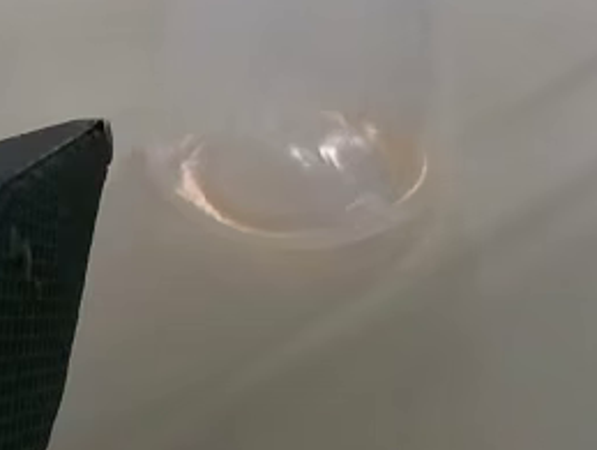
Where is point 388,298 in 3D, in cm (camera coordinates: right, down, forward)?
(2.2, 1.8, 22.6)

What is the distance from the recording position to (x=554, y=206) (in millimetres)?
254

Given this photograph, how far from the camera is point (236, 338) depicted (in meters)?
0.22

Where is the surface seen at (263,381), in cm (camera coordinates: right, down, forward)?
(-0.7, 3.3, 20.4)

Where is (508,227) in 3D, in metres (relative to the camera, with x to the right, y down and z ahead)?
(0.057, 0.000, 0.247)

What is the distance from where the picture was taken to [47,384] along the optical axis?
83 millimetres

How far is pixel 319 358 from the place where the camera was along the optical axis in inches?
8.28

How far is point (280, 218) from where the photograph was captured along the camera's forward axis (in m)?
0.25

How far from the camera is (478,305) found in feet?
0.73

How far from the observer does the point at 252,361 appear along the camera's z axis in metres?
0.21

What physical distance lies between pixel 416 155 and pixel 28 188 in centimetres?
20.3

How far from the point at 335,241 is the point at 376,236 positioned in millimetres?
11

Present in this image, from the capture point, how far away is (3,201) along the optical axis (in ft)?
0.24

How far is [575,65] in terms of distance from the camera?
32.5cm

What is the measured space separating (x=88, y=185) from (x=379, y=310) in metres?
0.14
